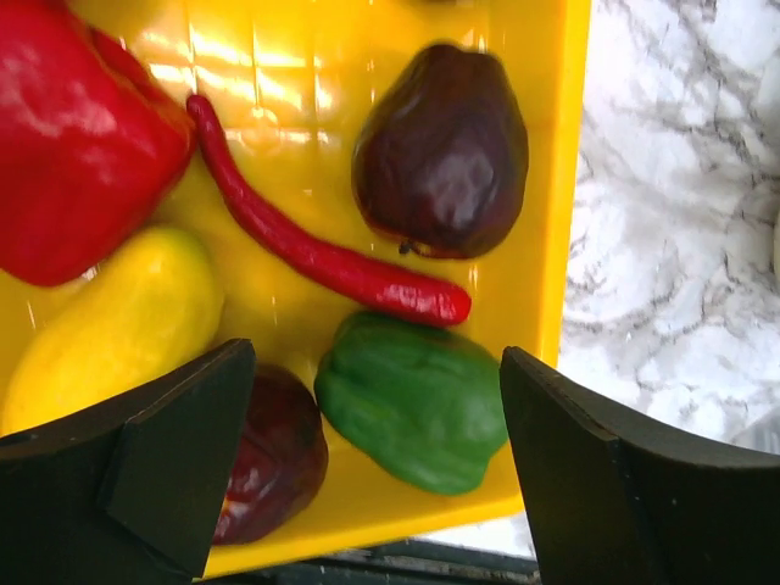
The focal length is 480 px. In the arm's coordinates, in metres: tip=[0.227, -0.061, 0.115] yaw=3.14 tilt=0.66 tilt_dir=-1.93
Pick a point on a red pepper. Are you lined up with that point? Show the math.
Red pepper: at (95, 143)
Spot straight below the gripper: (336, 296)
Error right in the image ≈ -0.081 m
Error up in the image ≈ 0.067 m
Image right, in the arm's axes = (cos(yaw), sin(yaw)) = (cos(3.14), sin(3.14)) = (-1.000, 0.002)
Image up, in the arm's axes = (-sin(yaw), cos(yaw)) = (-0.002, -1.000)
Move = error right × image right + error up × image up = -0.081 × (-1.000, 0.002) + 0.067 × (-0.002, -1.000) = (0.081, -0.067) m
Target = tip + move = (0.227, -0.061) + (0.081, -0.067) = (0.308, -0.128) m
Length of the move = √(0.081² + (-0.067)²) = 0.105 m
Lined up (within 0.02 m)? 0.105 ≥ 0.02, so no
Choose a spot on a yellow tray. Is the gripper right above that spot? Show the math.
Yellow tray: at (294, 72)
Spot straight below the gripper: (336, 296)
Error right in the image ≈ -0.013 m
Error up in the image ≈ 0.100 m
Image right, in the arm's axes = (cos(yaw), sin(yaw)) = (cos(3.14), sin(3.14)) = (-1.000, 0.002)
Image up, in the arm's axes = (-sin(yaw), cos(yaw)) = (-0.002, -1.000)
Move = error right × image right + error up × image up = -0.013 × (-1.000, 0.002) + 0.100 × (-0.002, -1.000) = (0.013, -0.100) m
Target = tip + move = (0.227, -0.061) + (0.013, -0.100) = (0.240, -0.161) m
Length of the move = √(0.013² + (-0.100)²) = 0.101 m
Lined up (within 0.02 m)? 0.101 ≥ 0.02, so no
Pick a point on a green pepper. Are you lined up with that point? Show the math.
Green pepper: at (410, 393)
Spot straight below the gripper: (336, 296)
Error right in the image ≈ 0.024 m
Error up in the image ≈ -0.034 m
Image right, in the arm's axes = (cos(yaw), sin(yaw)) = (cos(3.14), sin(3.14)) = (-1.000, 0.002)
Image up, in the arm's axes = (-sin(yaw), cos(yaw)) = (-0.002, -1.000)
Move = error right × image right + error up × image up = 0.024 × (-1.000, 0.002) + (-0.034) × (-0.002, -1.000) = (-0.024, 0.034) m
Target = tip + move = (0.227, -0.061) + (-0.024, 0.034) = (0.203, -0.027) m
Length of the move = √((-0.024)² + 0.034²) = 0.042 m
Lined up (within 0.02 m)? 0.042 ≥ 0.02, so no
